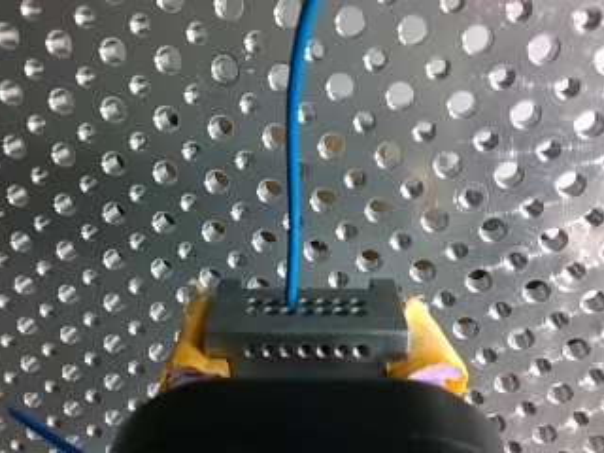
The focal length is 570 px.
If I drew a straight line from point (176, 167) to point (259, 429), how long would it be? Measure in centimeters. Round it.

My estimate is 15 centimeters.

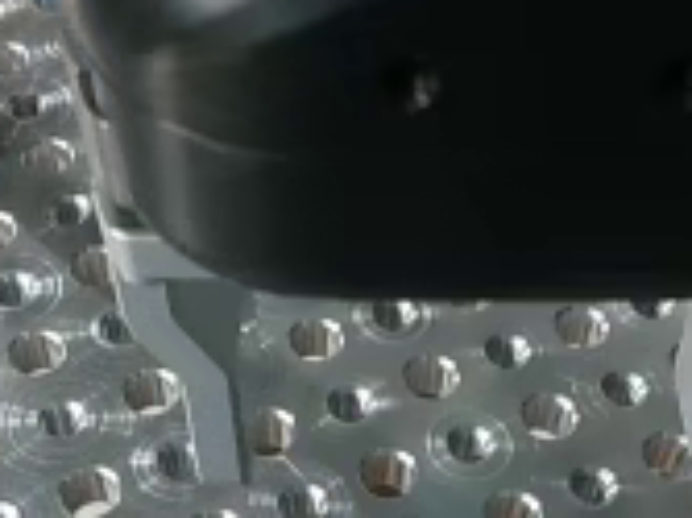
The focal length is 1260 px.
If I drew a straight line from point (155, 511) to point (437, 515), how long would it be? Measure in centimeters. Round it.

My estimate is 4 centimeters.

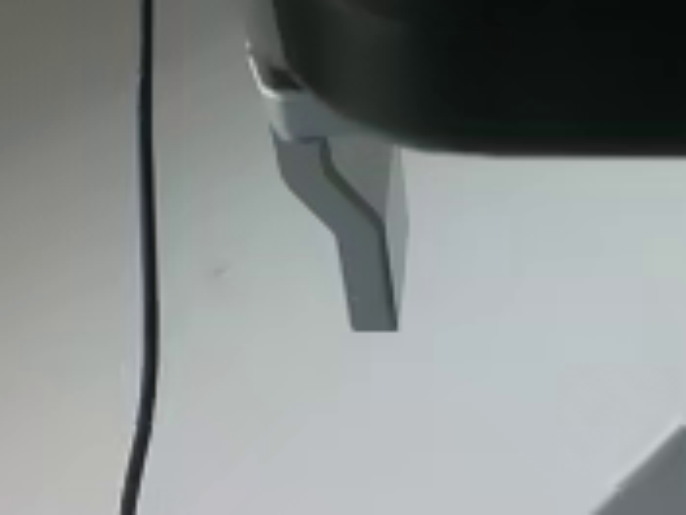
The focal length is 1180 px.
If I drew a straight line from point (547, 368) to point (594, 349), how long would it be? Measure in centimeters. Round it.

My estimate is 6 centimeters.

